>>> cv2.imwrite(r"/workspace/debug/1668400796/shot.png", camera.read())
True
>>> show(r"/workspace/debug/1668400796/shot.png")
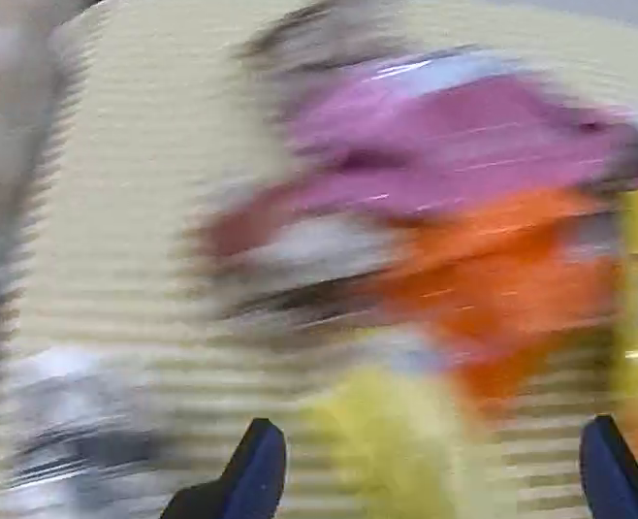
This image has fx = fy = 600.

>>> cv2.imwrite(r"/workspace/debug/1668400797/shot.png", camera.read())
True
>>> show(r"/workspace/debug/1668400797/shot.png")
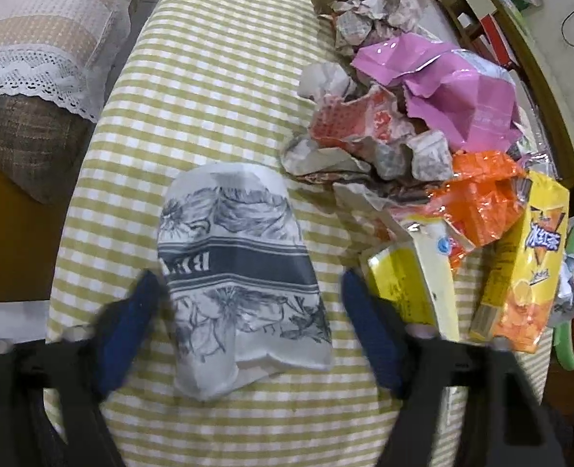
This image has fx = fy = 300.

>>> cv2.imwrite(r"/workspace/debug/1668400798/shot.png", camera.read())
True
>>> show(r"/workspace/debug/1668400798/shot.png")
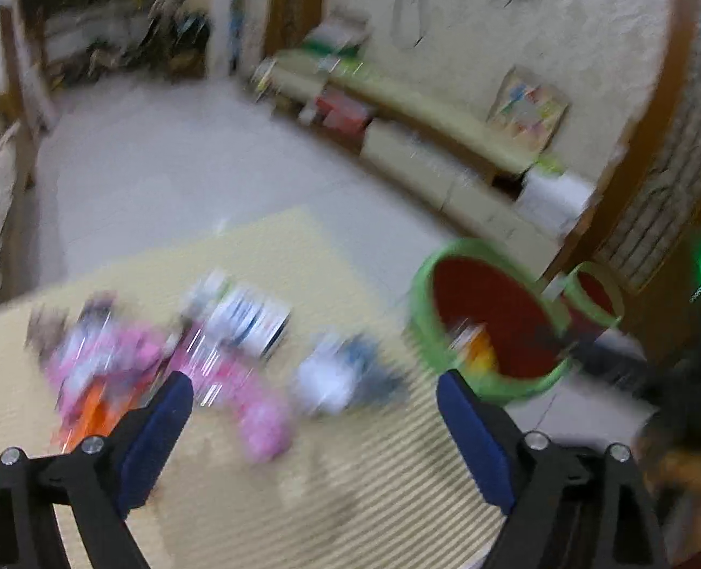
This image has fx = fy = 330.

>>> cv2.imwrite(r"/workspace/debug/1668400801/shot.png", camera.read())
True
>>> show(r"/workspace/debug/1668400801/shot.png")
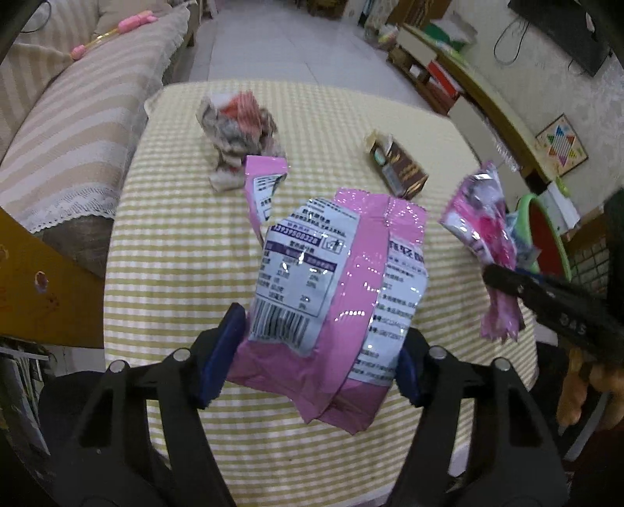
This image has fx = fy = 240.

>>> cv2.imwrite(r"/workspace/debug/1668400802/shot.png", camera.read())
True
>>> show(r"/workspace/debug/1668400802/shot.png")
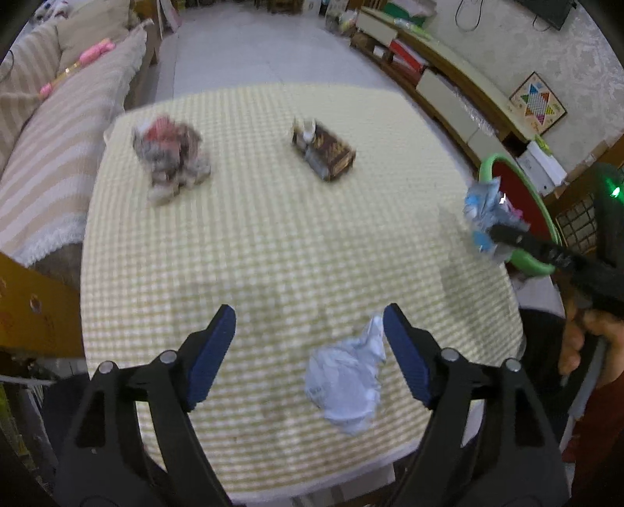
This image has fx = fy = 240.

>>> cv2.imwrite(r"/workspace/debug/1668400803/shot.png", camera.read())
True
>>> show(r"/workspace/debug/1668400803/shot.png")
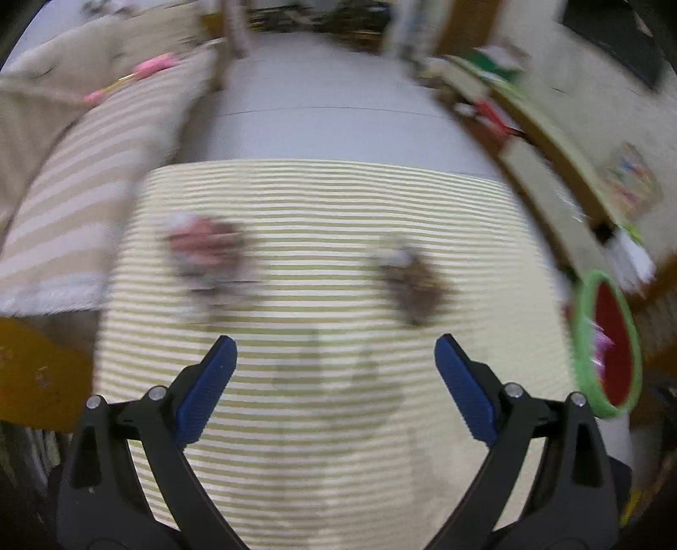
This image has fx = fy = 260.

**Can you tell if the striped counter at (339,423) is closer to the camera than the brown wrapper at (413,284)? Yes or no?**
yes

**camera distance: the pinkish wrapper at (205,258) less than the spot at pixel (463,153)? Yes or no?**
yes

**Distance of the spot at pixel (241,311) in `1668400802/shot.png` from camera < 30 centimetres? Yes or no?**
yes

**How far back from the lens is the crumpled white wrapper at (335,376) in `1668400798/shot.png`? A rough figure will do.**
It's roughly 30 centimetres from the lens.

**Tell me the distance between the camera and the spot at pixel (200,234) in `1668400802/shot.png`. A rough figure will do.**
Roughly 22 centimetres from the viewpoint.

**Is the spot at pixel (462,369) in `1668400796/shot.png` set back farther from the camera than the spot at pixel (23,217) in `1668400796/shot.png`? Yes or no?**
no

